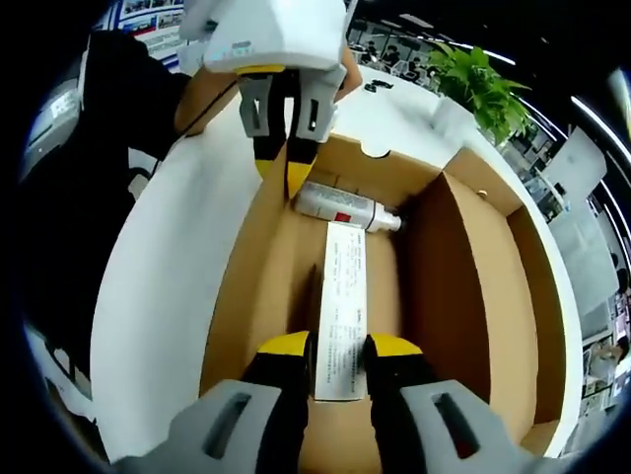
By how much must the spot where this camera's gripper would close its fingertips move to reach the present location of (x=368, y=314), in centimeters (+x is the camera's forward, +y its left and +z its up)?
(5.4, -2.4, -1.1)

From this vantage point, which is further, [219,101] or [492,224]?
[219,101]

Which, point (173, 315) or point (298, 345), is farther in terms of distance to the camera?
point (173, 315)

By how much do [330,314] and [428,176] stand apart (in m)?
0.167

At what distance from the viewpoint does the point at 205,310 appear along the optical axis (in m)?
0.152

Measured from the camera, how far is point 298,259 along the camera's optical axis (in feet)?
0.642

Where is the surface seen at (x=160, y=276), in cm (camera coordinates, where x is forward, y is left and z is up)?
(15.3, 16.8, -3.5)

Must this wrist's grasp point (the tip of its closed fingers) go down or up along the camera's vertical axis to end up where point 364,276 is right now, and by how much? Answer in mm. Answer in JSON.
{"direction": "up", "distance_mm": 34}

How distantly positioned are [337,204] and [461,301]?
0.145m

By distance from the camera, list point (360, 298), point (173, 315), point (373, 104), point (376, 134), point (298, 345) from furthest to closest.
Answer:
point (373, 104) > point (376, 134) > point (173, 315) > point (360, 298) > point (298, 345)

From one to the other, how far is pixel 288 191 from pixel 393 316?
163 mm

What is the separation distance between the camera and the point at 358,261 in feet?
0.437

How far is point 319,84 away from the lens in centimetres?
11.6

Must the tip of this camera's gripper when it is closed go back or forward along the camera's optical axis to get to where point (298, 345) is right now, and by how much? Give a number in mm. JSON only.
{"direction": "back", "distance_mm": 38}

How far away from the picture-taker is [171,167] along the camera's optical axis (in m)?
0.227

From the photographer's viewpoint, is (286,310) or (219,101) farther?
(219,101)

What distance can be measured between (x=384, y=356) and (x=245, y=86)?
194 millimetres

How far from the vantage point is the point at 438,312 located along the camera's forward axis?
153mm

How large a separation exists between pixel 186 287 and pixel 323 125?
184mm

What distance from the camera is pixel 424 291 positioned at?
7.08 inches

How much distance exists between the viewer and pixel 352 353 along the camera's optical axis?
0.329 feet

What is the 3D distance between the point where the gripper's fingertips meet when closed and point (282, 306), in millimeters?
66

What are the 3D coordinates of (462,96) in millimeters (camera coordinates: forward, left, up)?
(382, -367, 402)

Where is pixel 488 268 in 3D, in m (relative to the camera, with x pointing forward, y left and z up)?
(0.132, -0.128, -0.021)

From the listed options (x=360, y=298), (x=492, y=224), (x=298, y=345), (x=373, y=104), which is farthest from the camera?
(x=373, y=104)

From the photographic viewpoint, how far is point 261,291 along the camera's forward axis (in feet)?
0.558

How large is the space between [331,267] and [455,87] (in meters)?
0.611
